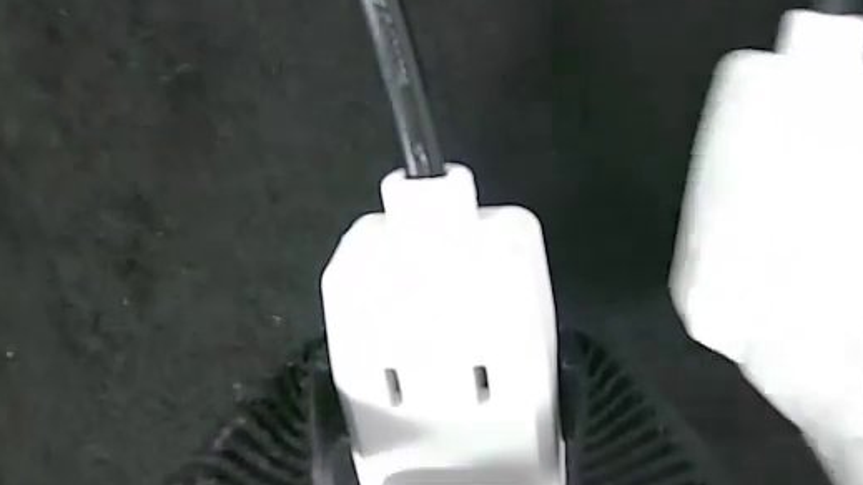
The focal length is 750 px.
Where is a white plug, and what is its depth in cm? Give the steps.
Position in the image: (438, 301)
Edges: (350, 426), (556, 399)
Apparent size = √((556 − 350)² + (426 − 399)²) = 208 px
Real size ≈ 3.1 cm
Depth = focal length × real size ÷ apparent size = 750 × 3.1 ÷ 208 = 11.2 cm
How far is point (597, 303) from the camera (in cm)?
15.1
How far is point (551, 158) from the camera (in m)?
0.138
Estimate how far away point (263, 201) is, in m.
0.146
